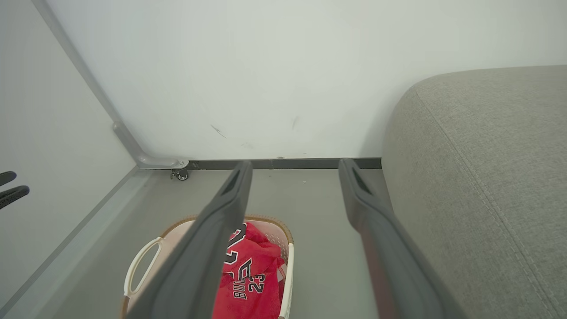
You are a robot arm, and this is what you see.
the seat at pixel (x=478, y=177) depth from viewpoint: 241 millimeters
depth of the surface at (x=288, y=235): 420 millimeters
depth diff the surface at (x=354, y=258) - the clothing at pixel (x=252, y=279): 89 millimeters
distance from camera to the surface at (x=211, y=231): 73 millimeters
the surface at (x=234, y=56) depth (from camera): 545 millimeters
the surface at (x=304, y=126) z distance from camera: 649 millimeters
